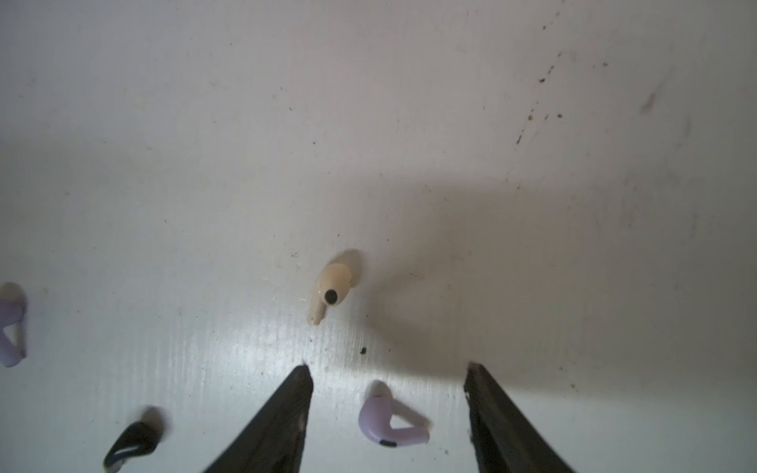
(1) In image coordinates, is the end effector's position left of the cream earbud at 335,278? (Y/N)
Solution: N
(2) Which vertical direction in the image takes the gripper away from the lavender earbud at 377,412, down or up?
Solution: up
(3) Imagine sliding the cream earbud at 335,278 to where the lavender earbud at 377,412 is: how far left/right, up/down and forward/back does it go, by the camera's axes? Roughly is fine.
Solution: right 2 centimetres, down 6 centimetres and forward 1 centimetre
